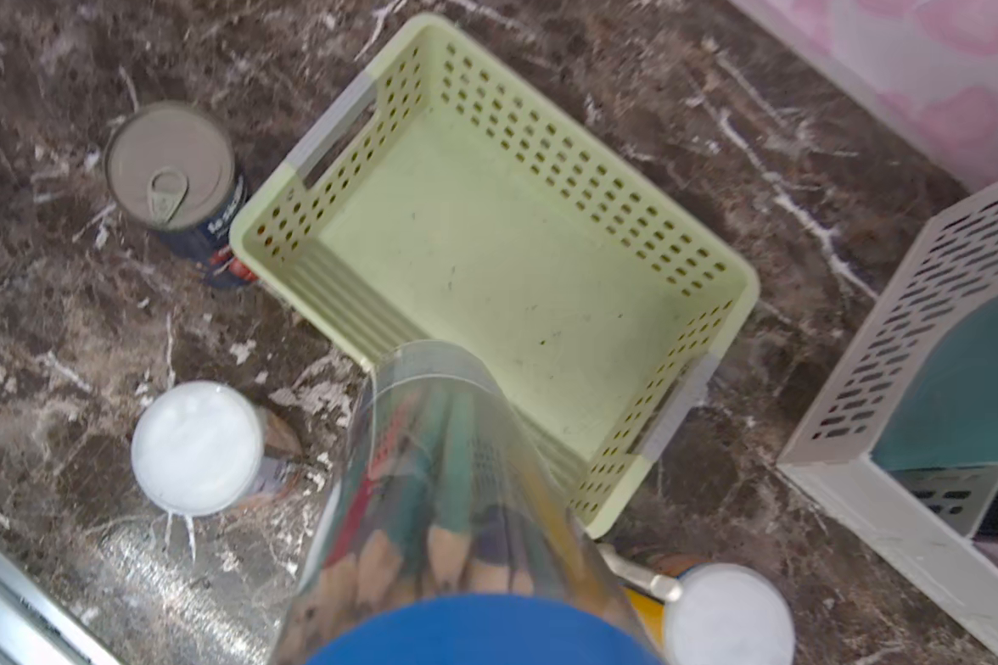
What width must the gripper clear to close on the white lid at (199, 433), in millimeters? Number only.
67
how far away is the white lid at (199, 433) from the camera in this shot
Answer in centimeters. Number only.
30.3
